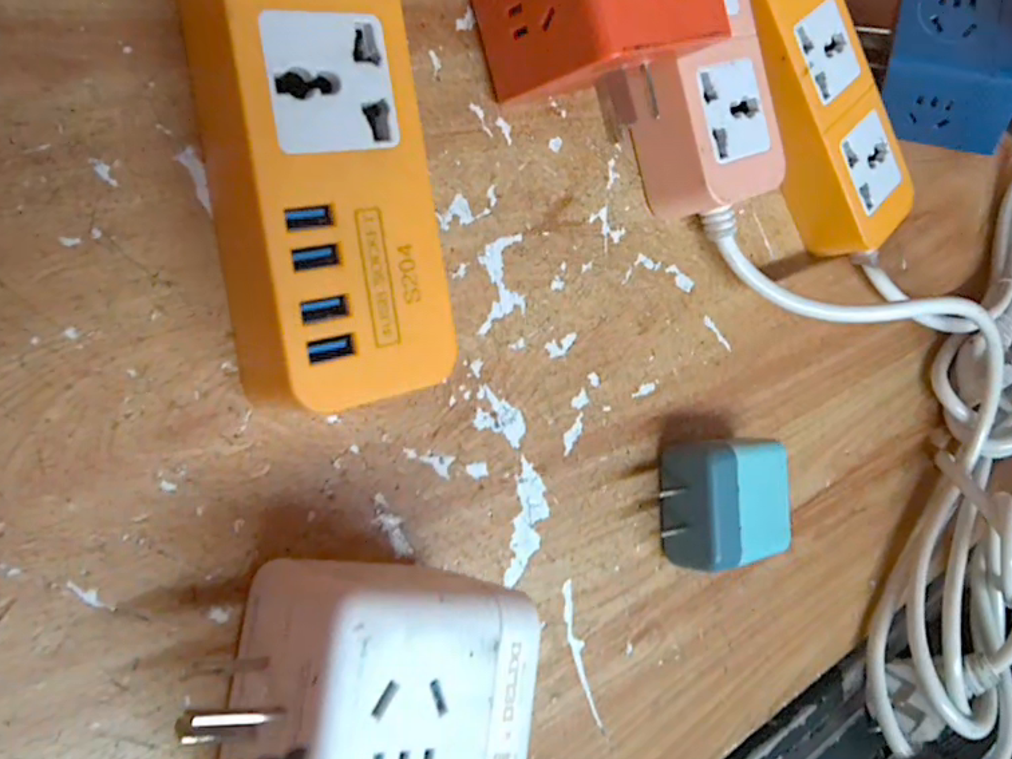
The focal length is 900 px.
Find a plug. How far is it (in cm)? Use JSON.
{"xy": [386, 656], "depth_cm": 20.0}
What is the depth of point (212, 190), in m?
0.24
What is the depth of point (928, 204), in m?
0.48
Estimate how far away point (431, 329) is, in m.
0.25
